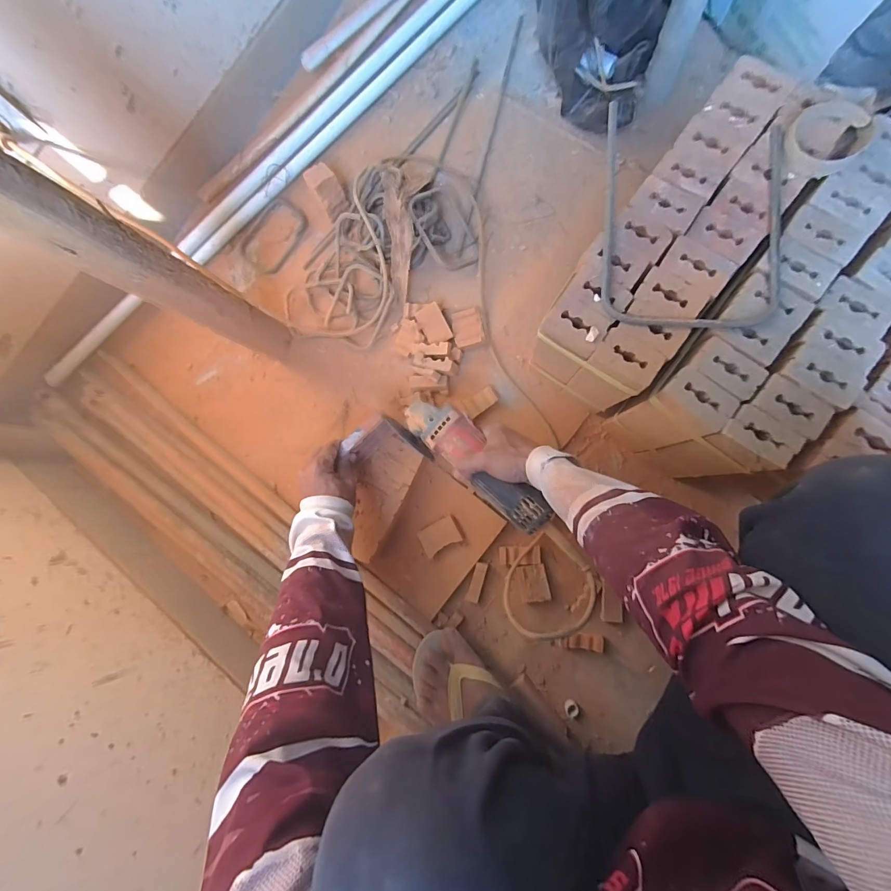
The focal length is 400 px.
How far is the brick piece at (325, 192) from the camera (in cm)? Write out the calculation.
Opposite edges: (311, 166), (341, 213)
True size ≈ 9.6 cm
Size in the image = √((341 − 311)² + (213 − 166)²) = 56 px
Distance from the camera = focal length × true size / size in the image = 400 × 9.6 / 56 = 68.6 cm
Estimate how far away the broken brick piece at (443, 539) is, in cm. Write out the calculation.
Opposite edges: (421, 546), (458, 526)
True size ≈ 6.7 cm
Size in the image = √((458 − 421)² + (546 − 526)²) = 42 px
Distance from the camera = focal length × true size / size in the image = 400 × 6.7 / 42 = 63.8 cm
